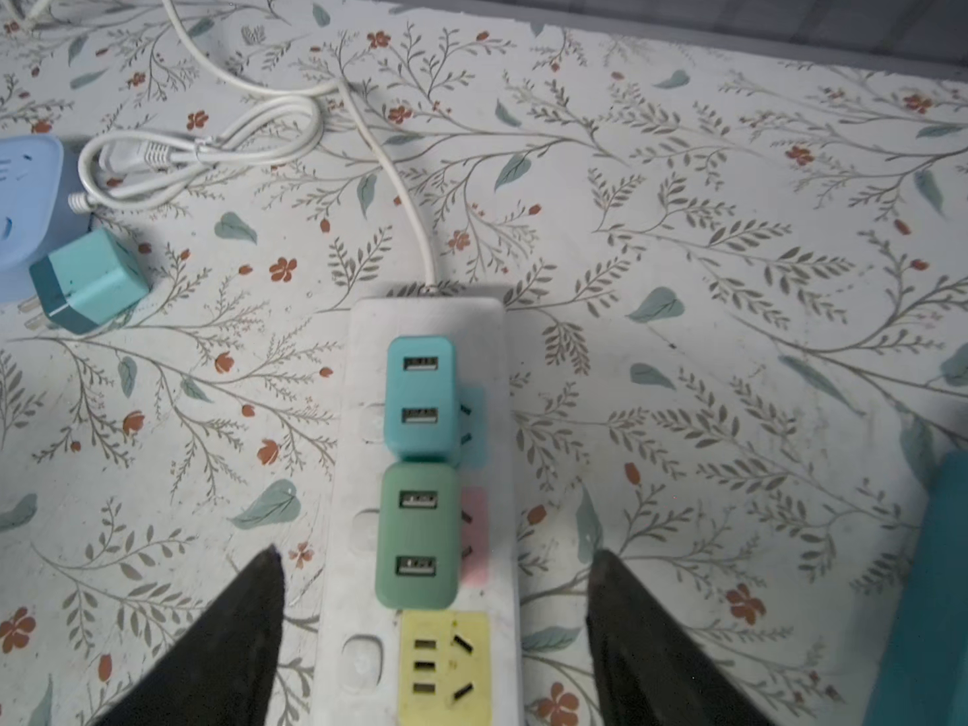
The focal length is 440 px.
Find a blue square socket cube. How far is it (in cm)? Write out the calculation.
Pixel: (423, 402)
Opposite edges: (386, 399), (458, 399)
Span in the image = 458 - 386 = 72 px
Actual span ~ 2.5 cm
Distance from the camera = focal length * actual span / span in the image = 440 * 2.5 / 72 = 15.3 cm
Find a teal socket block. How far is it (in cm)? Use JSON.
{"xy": [88, 278], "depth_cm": 24.2}
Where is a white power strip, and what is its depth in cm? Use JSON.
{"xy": [357, 664], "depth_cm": 16.5}
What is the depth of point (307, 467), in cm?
22.4
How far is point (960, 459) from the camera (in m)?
0.200
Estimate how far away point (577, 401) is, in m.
0.229
